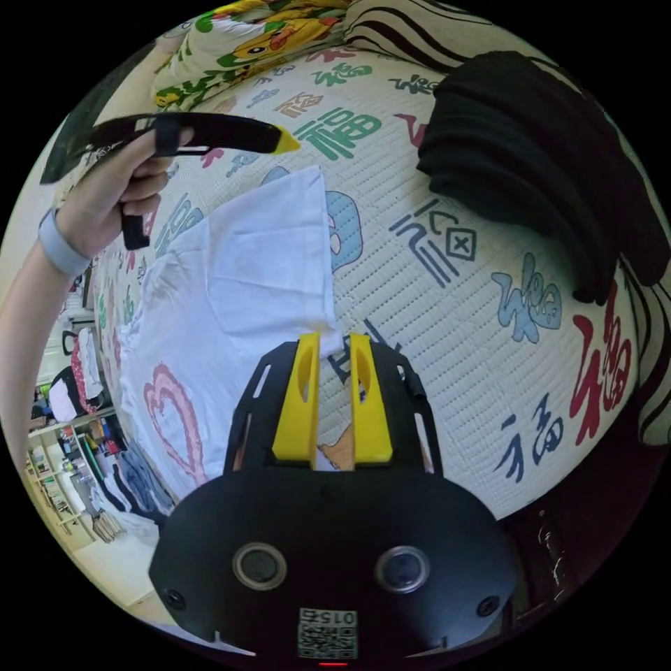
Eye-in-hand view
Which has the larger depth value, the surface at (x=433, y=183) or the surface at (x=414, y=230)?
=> The surface at (x=414, y=230).
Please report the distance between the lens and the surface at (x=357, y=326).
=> 16.9 centimetres.
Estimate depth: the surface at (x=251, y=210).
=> 18.6 centimetres.
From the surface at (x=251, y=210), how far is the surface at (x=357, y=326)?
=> 17.9 centimetres.
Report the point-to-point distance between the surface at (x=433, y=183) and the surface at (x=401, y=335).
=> 13.0 centimetres.
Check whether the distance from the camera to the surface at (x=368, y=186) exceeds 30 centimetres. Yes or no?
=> No.
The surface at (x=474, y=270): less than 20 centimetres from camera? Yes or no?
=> Yes.
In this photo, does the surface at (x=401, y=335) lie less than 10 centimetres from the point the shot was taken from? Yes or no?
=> No.
